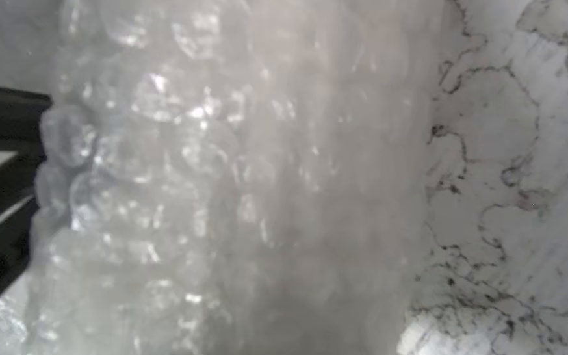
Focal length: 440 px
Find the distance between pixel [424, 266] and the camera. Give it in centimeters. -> roughly 12.4 centimeters
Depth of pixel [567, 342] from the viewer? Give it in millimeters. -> roughly 114 millimeters
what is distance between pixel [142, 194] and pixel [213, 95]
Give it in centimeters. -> roughly 2.2 centimeters
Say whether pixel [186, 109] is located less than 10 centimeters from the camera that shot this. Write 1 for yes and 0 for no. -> 1
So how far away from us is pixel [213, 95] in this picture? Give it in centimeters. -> roughly 7.3 centimeters
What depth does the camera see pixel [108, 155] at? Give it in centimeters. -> roughly 8.1 centimeters
